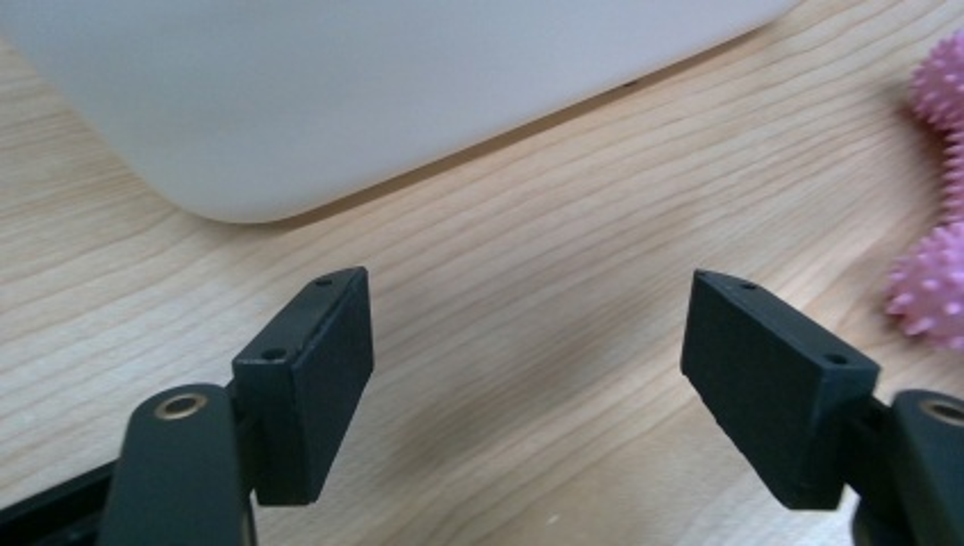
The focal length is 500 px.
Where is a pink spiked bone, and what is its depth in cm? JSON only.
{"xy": [937, 73], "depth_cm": 16.2}
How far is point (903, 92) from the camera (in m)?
0.18
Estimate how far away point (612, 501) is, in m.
0.12
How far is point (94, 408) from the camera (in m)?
0.12
